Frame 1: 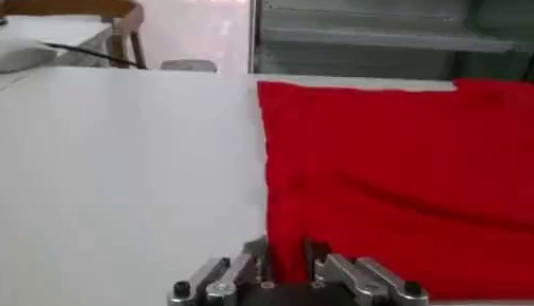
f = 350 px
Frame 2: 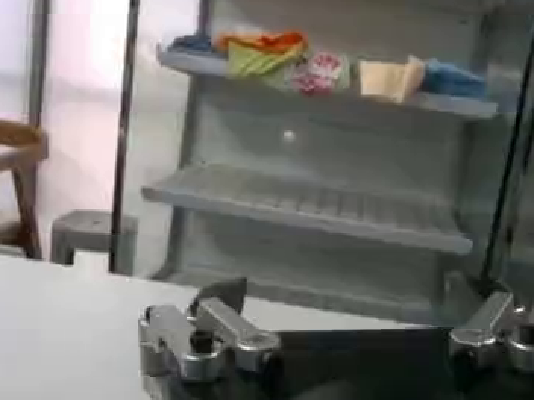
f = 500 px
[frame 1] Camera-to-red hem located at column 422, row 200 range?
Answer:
The depth is 26.9 cm.
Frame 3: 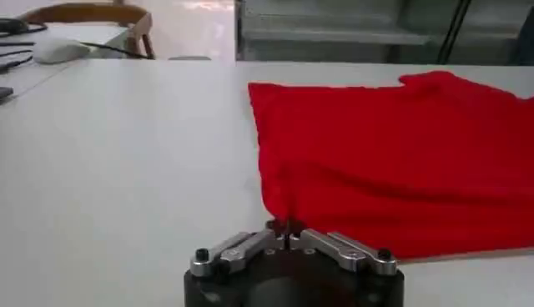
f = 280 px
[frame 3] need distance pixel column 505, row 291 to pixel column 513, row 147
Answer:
Around 23.5 cm.
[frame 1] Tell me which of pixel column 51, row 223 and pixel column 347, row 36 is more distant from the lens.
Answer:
Looks like pixel column 347, row 36.
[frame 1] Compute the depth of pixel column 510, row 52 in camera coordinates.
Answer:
About 129.1 cm.
